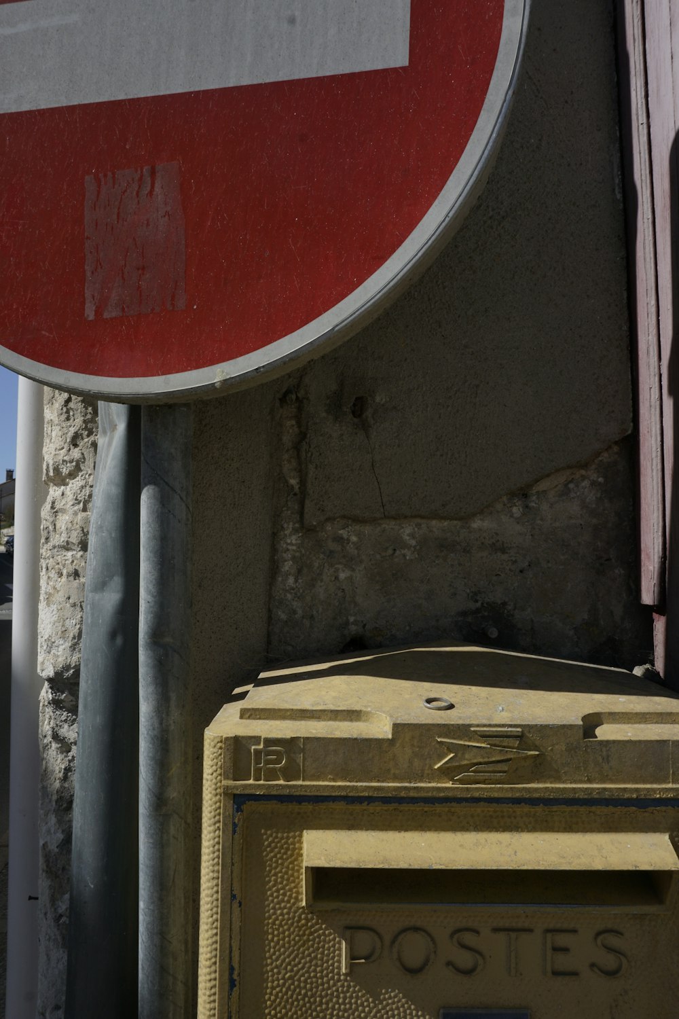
Prompt: Measure the width of the faded sticker residue on sign at (134, 242) from the image. Use centimeters.
Response: roughly 7.8 centimeters

Prompt: Determine the distance from the faded sticker residue on sign at (134, 242) to the embossed 'postes' text at (489, 951). Use centimeters.
Response: roughly 60.3 centimeters

Prompt: Along the viewing direction, how far away is the faded sticker residue on sign at (134, 242) (centimeters)?
Response: roughly 87.7 centimeters

Prompt: What is the longest dimension of the faded sticker residue on sign at (134, 242) (centimeters)?
Response: roughly 11.3 centimeters

Prompt: In the real world, how long is the embossed 'postes' text at (489, 951) (centimeters)?
Response: roughly 21.0 centimeters

